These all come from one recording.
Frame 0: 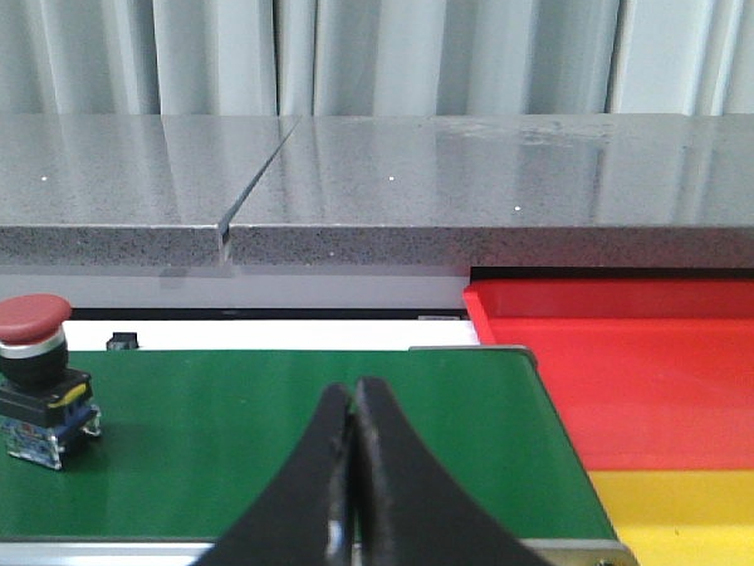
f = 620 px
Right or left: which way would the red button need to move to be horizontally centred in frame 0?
Right.
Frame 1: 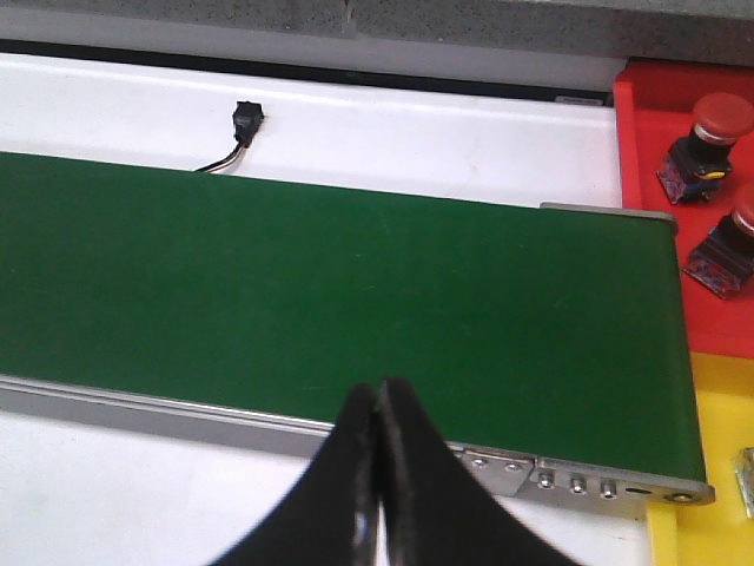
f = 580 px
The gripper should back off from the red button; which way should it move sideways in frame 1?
Left.
